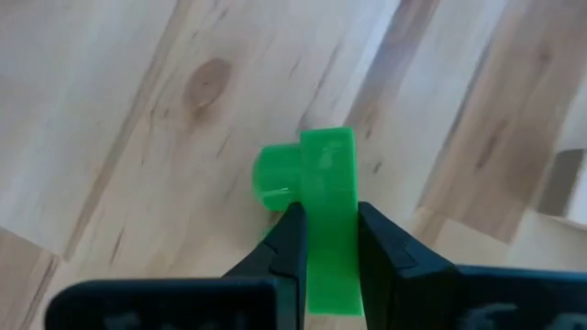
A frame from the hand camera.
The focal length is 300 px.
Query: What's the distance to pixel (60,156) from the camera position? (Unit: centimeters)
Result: Roughly 13.9 centimeters.
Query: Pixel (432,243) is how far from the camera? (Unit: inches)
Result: Estimated at 5.2 inches.
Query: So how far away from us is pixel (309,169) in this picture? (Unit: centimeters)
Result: Around 10.1 centimeters.
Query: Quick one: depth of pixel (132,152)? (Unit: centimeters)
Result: About 13.8 centimeters from the camera.
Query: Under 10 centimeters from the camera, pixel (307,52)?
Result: No.
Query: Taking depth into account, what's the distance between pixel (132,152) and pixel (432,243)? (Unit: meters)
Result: roughly 0.143 meters
